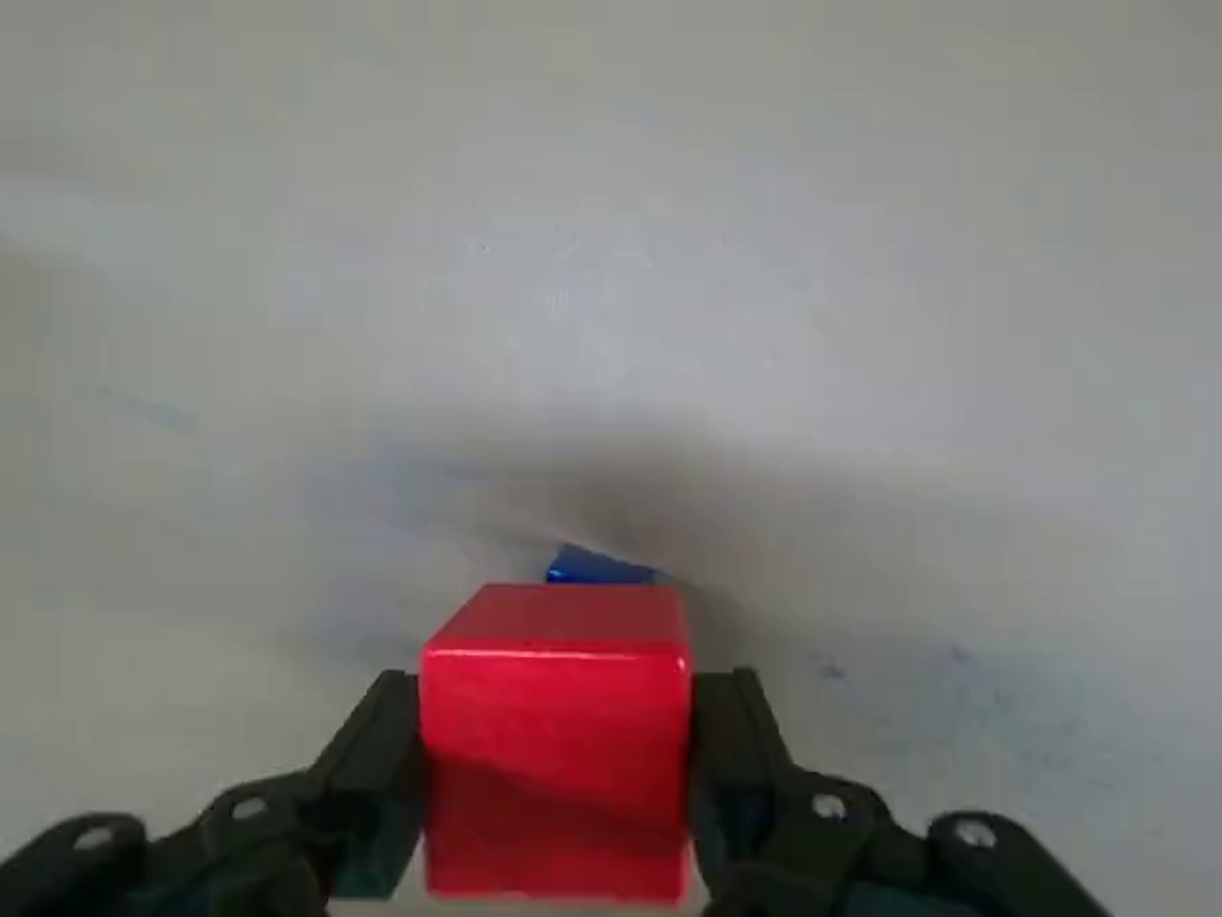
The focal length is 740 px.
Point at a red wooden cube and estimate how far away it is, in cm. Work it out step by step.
Location: (554, 736)
Edge pixels: (426, 743), (686, 743)
Span in pixels = 686 - 426 = 260 px
True span: about 4.2 cm
Depth = focal length * true span / span in pixels = 740 * 4.2 / 260 = 12.0 cm
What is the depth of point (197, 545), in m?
0.24
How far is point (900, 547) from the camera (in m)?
0.23
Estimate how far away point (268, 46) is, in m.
0.23
